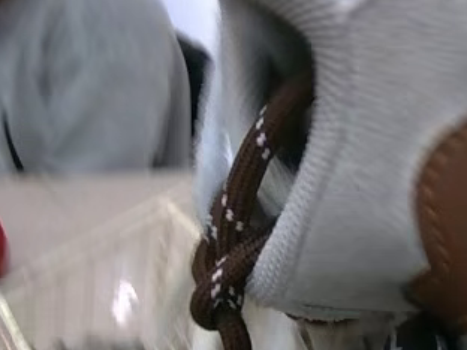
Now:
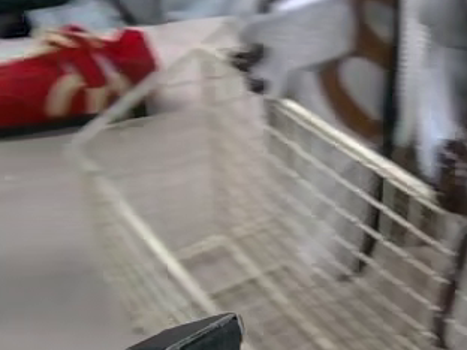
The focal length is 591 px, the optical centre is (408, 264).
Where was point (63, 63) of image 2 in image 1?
out of view
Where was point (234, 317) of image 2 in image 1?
on the gripper
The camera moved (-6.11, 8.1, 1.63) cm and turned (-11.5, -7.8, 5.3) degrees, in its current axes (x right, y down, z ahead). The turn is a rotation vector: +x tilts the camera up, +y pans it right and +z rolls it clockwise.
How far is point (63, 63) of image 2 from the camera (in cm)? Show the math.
In image 1: out of view, so can't triangulate
Depth ~ 44.7 cm
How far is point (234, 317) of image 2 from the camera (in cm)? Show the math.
In image 1: it moves with the camera, so can't triangulate
Depth ~ 10.0 cm
